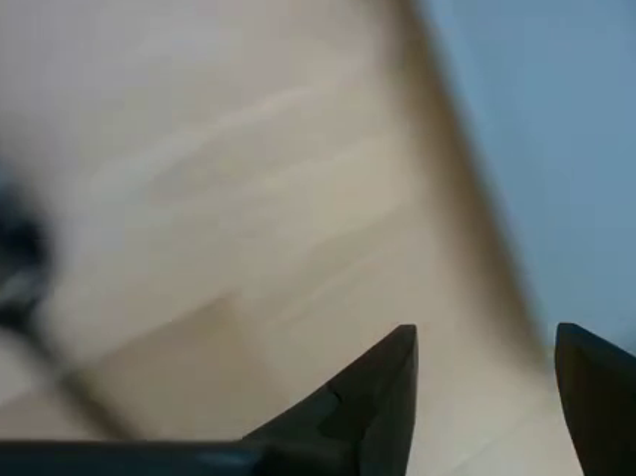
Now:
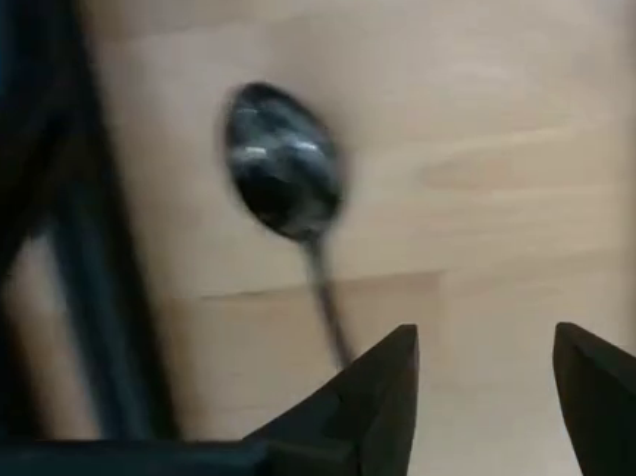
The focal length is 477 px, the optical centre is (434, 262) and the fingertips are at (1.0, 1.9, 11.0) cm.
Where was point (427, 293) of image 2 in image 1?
[220, 328]
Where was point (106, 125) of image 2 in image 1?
out of view
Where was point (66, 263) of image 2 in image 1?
out of view
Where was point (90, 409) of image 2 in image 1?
out of view
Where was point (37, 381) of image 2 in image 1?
out of view
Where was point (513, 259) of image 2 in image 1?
[309, 251]
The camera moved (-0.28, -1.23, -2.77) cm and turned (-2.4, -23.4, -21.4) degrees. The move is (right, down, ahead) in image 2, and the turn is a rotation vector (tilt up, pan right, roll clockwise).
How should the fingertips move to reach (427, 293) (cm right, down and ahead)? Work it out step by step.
Match in image 1: (220, 328)
Lens distortion: small
With the camera's turn undone = (220, 328) rotated by (2.4, 23.4, 21.4) degrees = (419, 262)
Parallax in y = 262 - 293 = -31 px
Pixels from centre = 262 - 262 = 0 px
Depth = (focal length × move down - pixels from centre × move ahead) / parallax = (477 × (-1.23) - 0 × (-2.77)) / (-31) = (-586.71 - 0) / (-31) = -586.71 / (-31) = 18.9 cm
Right of the camera = (x - centre x) × depth / focal length = (427 - 434) × 18.9 / 477 = -0.3 cm
Down from the camera = (y - centre y) × depth / focal length = (293 - 262) × 18.9 / 477 = 1.2 cm
From the fingertips = (right, down, depth) - fingertips = (-0.3, 1.2, 18.9) - (1.0, 1.9, 11.0) = (-1.3, -0.7, 7.9) cm
Between the fingers? no
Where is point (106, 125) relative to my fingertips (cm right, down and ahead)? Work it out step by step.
Match in image 1: out of view, so can't triangulate
Depth by eye ≈ 16.9 cm
Right of the camera ≈ -11.8 cm
Down from the camera ≈ -4.9 cm
From the fingertips = (right, down, depth) - fingertips = (-11.8, -4.9, 16.9) - (1.0, 1.9, 11.0) = (-12.8, -6.8, 5.9) cm
Between the fingers? no
